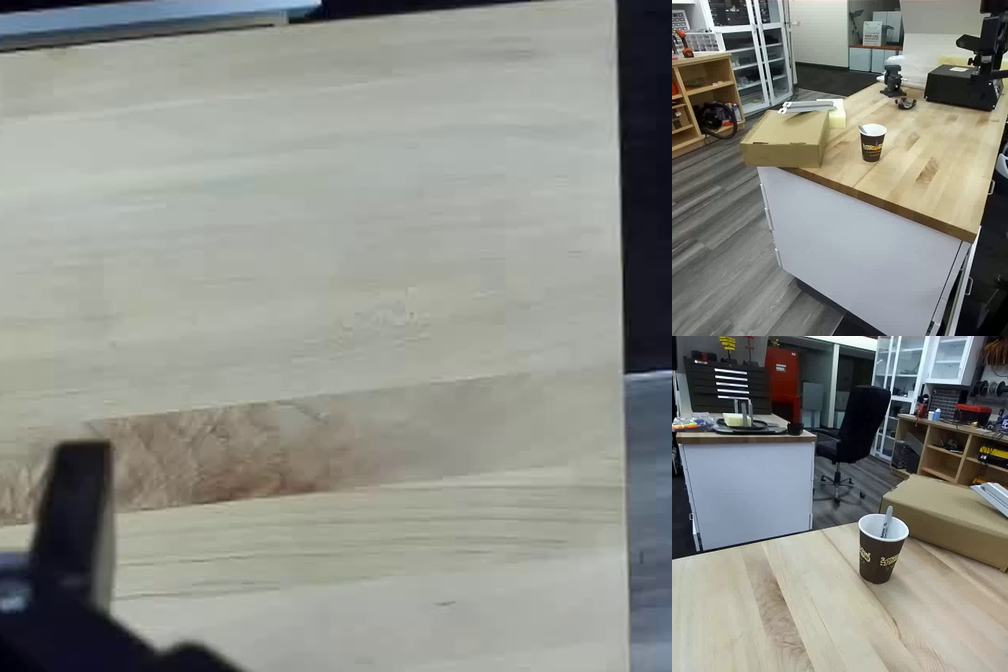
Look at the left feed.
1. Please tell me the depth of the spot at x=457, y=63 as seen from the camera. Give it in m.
approx. 0.476 metres
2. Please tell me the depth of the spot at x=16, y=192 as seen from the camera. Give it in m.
approx. 0.456 metres
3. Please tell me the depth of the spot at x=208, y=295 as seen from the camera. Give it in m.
approx. 0.476 metres
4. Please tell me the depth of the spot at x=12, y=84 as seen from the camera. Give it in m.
approx. 0.449 metres
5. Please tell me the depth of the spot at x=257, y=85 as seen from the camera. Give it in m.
approx. 0.465 metres
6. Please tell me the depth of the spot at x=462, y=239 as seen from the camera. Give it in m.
approx. 0.488 metres
